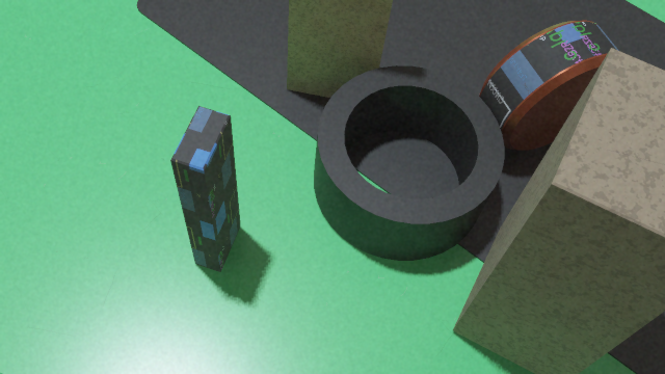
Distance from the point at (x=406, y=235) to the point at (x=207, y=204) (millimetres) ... 113
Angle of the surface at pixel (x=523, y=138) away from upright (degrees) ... 0
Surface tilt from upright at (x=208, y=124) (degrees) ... 90
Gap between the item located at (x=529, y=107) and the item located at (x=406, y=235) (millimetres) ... 4
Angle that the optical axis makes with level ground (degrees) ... 60
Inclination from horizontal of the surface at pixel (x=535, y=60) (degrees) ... 34
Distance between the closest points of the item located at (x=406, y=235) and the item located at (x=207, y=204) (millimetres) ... 48
